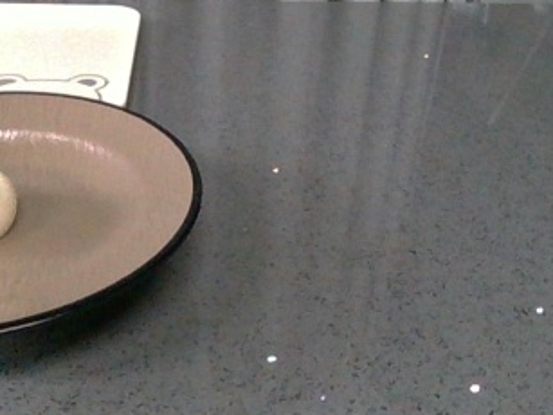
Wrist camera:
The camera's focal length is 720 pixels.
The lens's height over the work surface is 24 cm.
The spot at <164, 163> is 4 cm above the work surface.
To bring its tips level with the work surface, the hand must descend 17 cm.
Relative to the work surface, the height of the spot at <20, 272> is 2 cm.
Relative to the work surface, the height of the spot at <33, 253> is 2 cm.
